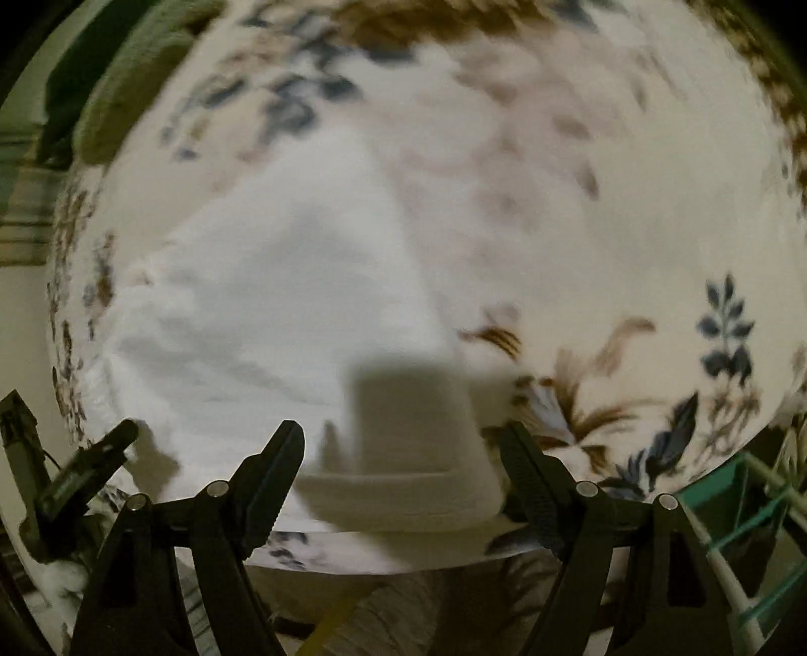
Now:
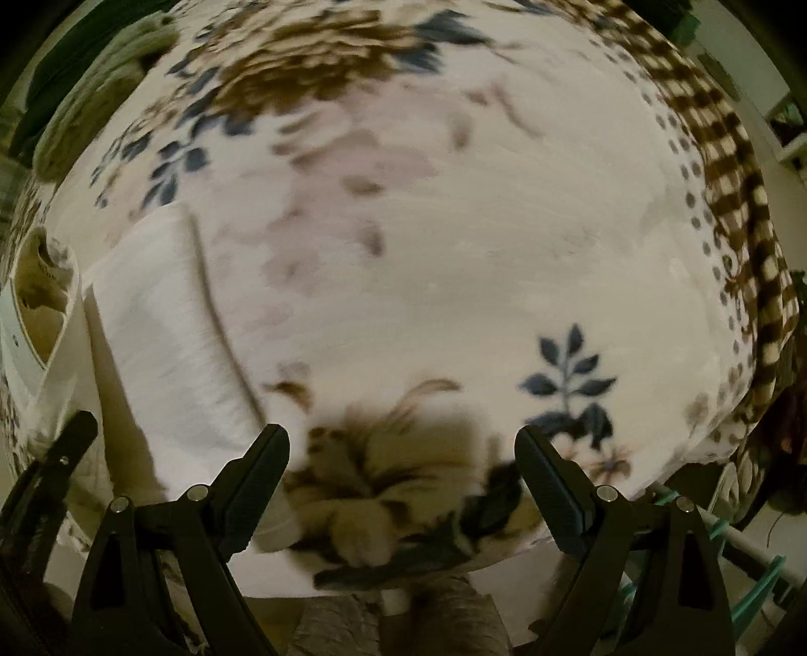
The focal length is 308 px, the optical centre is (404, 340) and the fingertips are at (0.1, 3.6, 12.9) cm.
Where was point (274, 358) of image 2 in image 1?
[481, 300]
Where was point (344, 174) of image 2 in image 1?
[549, 111]
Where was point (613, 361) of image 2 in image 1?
[752, 307]
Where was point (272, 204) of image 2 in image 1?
[471, 131]
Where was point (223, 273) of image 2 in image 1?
[415, 205]
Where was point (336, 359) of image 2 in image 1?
[549, 301]
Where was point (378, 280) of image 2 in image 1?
[595, 222]
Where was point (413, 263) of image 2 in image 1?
[621, 207]
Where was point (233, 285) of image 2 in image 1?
[429, 219]
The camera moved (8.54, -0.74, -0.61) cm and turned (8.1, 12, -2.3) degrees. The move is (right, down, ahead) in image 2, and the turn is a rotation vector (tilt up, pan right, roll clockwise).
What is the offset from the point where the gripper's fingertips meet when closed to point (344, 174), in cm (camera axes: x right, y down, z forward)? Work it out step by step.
Same point in image 1: (549, 111)
Lens distortion: too large to triangulate
Depth by eye ~ 15.0 cm
Right of the camera ~ -3.3 cm
Down from the camera ~ -9.2 cm
From the fingertips = (right, down, depth) - fingertips = (-3.3, -9.2, 15.0) - (0.1, 3.6, 12.9) = (-3.4, -12.8, 2.1) cm
Would closing now pinch that exact spot? no
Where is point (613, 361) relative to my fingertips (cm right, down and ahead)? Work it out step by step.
Same point in image 1: (752, 307)
Lens distortion: too large to triangulate
Depth by eye ~ 16.2 cm
Right of the camera ~ 13.3 cm
Down from the camera ~ 1.3 cm
From the fingertips = (right, down, depth) - fingertips = (13.3, 1.3, 16.2) - (0.1, 3.6, 12.9) = (13.2, -2.3, 3.3) cm
Would closing now pinch that exact spot? no
